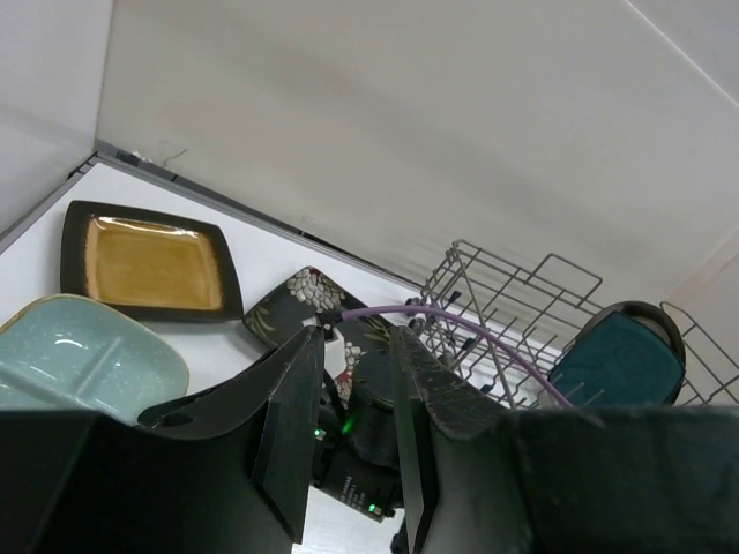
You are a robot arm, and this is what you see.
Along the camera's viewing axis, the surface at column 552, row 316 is 0.958 m out.
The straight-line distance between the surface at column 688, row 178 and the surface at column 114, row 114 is 0.979 m.
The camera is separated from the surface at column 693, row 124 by 0.754 m.
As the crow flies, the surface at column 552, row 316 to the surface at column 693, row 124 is 0.427 m.
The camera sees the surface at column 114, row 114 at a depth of 0.676 m.
